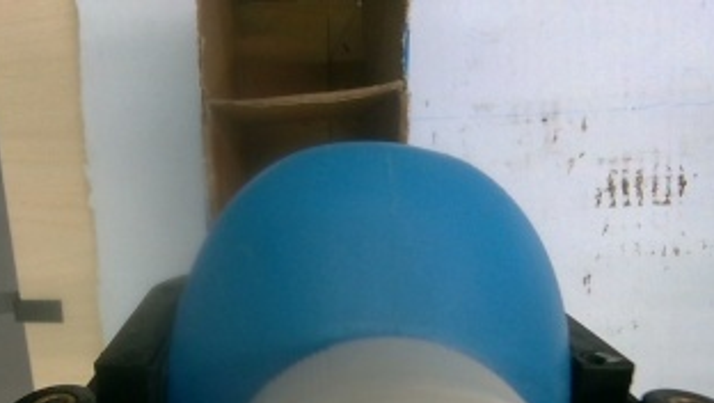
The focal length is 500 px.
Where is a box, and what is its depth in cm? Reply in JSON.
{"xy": [303, 83], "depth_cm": 39.1}
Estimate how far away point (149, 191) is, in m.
0.418
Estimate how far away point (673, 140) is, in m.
0.394
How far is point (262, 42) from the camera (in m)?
0.386
